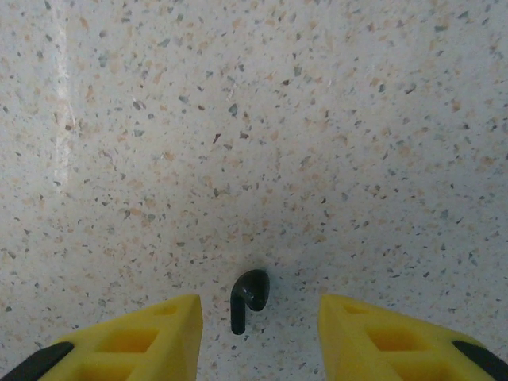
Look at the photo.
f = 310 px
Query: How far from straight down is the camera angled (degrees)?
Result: 14 deg
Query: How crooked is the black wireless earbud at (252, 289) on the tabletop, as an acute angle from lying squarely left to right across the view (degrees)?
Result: 64 deg
